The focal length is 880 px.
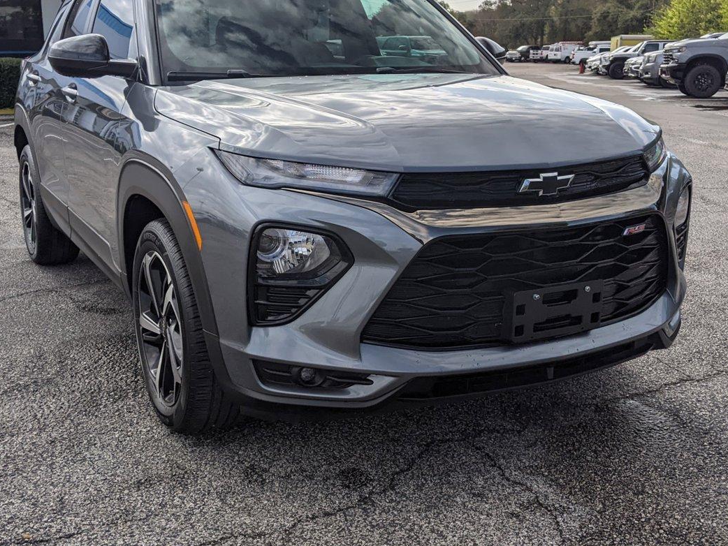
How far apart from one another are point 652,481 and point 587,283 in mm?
718

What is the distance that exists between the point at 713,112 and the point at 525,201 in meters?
16.5

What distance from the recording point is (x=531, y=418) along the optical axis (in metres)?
3.41

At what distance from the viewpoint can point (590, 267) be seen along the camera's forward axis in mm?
2784

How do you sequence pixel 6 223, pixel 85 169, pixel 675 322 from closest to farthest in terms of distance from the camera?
pixel 675 322 < pixel 85 169 < pixel 6 223

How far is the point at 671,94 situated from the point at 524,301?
76.5 feet

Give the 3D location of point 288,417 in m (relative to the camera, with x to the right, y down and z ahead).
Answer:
(-0.23, 0.44, 2.72)

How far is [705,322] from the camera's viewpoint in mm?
4530

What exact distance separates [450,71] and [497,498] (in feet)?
6.53

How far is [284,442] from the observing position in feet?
10.6

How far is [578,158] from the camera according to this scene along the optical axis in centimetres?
274

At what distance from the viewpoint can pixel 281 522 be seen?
8.93 ft

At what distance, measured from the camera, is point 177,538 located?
264 centimetres

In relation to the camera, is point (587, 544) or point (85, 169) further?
point (85, 169)

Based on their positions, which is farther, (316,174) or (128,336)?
(128,336)

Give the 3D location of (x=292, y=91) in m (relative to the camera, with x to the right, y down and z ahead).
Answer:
(-0.27, -0.68, 3.26)

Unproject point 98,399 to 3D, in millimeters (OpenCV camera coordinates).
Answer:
(-1080, 514, 3633)

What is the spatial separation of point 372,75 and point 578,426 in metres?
1.66

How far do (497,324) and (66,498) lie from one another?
1.48 metres

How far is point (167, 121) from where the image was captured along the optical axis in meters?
3.10

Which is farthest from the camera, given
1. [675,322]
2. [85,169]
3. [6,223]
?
[6,223]

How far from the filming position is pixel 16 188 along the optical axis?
8.59 metres

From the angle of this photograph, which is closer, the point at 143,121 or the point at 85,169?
the point at 143,121
